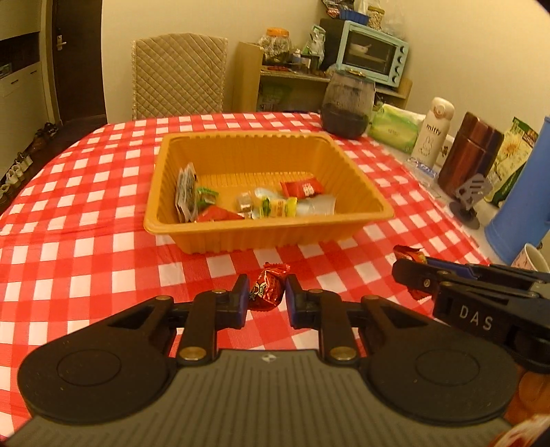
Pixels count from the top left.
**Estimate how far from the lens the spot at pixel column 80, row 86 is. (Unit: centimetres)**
204.0 centimetres

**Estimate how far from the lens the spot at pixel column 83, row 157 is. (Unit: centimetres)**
39.4 centimetres

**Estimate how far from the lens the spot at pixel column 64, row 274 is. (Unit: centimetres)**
22.2 centimetres

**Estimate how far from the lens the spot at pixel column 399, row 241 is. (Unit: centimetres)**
34.3 centimetres

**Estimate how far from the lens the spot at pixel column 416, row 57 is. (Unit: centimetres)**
104.9 centimetres

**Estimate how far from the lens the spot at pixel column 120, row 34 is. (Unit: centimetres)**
88.3 centimetres

